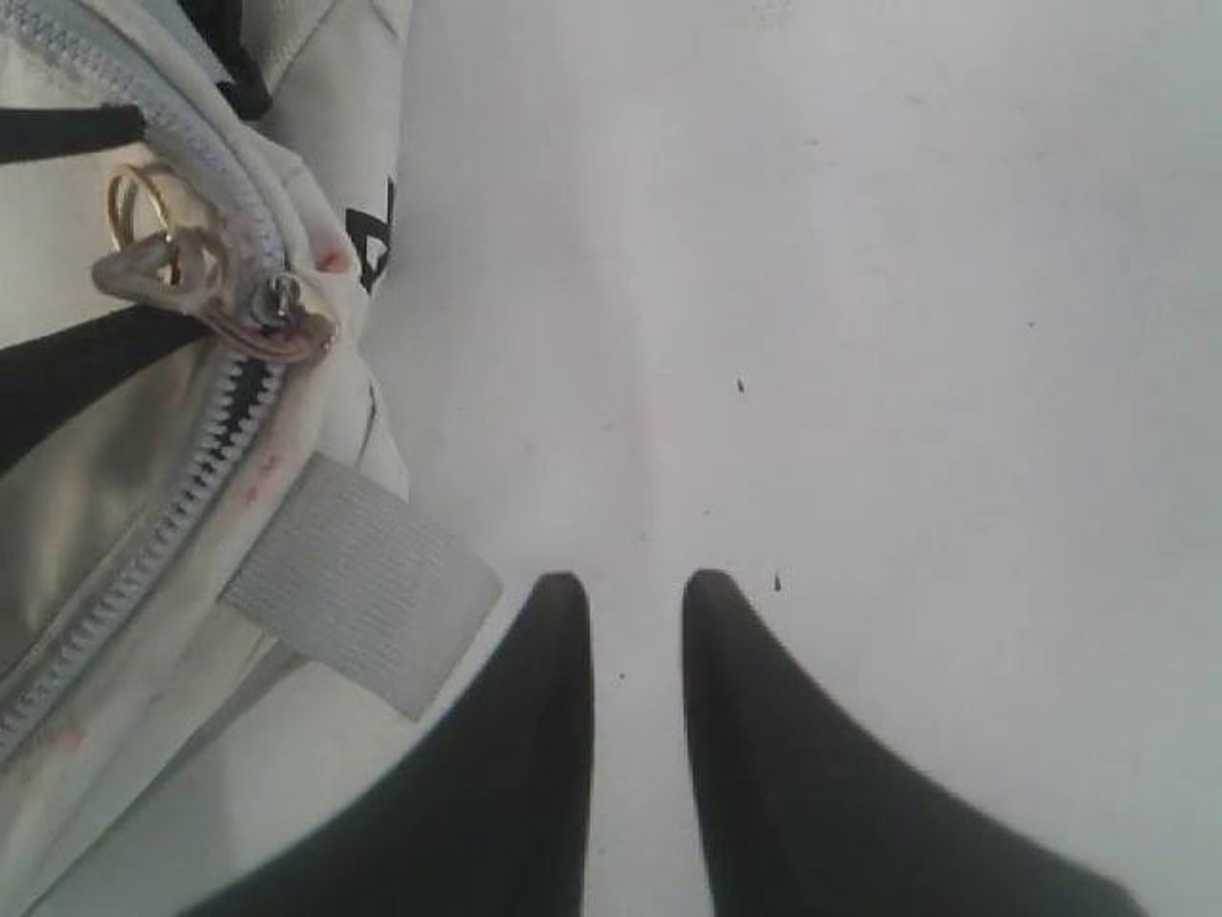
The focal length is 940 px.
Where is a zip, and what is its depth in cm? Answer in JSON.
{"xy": [69, 37], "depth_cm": 18.5}
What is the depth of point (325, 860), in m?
0.064
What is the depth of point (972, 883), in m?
0.057
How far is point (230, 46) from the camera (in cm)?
23.7
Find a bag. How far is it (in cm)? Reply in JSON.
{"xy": [210, 526], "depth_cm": 19.3}
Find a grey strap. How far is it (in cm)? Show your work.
Pixel: (350, 577)
Edge pixels: (269, 523), (462, 650)
Span in the image = √((462 - 269)² + (650 - 523)²) = 231 px
Real span ≈ 5.3 cm
Distance = focal length · real span / span in the image = 940 · 5.3 / 231 = 21.6 cm
